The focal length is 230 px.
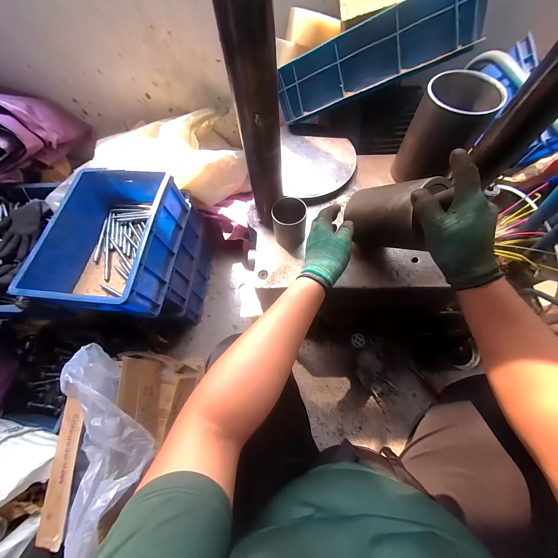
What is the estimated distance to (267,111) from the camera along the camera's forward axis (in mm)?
328

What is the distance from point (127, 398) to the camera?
0.567 metres

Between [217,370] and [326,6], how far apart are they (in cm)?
95.0

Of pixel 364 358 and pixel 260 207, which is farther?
pixel 364 358

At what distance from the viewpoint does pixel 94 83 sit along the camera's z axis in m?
0.826

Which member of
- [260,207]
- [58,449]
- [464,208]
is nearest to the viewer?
[464,208]

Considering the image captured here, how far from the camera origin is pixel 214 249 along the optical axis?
993mm

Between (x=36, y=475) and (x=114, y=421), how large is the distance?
28.1cm

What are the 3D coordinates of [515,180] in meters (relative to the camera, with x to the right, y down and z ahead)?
(0.583, -0.243, 0.578)

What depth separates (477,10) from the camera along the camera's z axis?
1.459 ft

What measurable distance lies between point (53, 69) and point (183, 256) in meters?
0.763

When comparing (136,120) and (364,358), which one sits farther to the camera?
(136,120)

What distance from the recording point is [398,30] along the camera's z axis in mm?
481

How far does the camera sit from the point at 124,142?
0.760 meters

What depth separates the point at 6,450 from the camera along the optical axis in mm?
542

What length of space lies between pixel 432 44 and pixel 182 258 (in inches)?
32.04

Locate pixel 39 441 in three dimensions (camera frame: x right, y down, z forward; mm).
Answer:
(-616, 418, 603)

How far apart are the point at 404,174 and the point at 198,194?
0.663 meters

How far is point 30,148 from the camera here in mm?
676

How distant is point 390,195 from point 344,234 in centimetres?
9.9

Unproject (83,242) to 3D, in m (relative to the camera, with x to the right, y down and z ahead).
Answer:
(-0.574, -0.107, 0.690)

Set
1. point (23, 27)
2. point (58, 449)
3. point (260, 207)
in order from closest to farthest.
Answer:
point (260, 207), point (58, 449), point (23, 27)

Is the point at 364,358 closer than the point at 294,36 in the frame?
No
